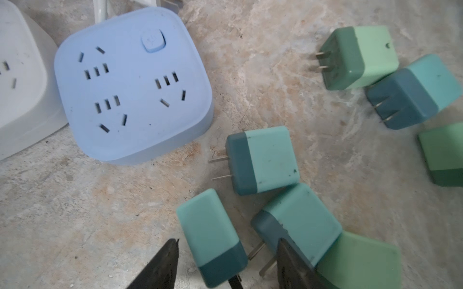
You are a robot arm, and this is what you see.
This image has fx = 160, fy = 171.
Turn the picture a quarter turn clockwise: would the blue socket block near [132, 85] be below or above the green plug near [361, 260]?
Options: below | above
Answer:
above
From the camera's view, if a tape measure were pulled out from the gripper to reach the blue socket block near [132, 85], which way would it extend, left or right?
Options: left | right
Answer:
left
Spin the picture a full turn in its own plane. Which side of the green plug near [361, 260] is the teal plug near [212, 237] on then, left or right?
Options: left | right
Answer:
left
If the items were listed from top to bottom as they appear in the image, would the green plug near [361, 260] come before the blue socket block near [132, 85]?
Options: yes | no
Answer:
no
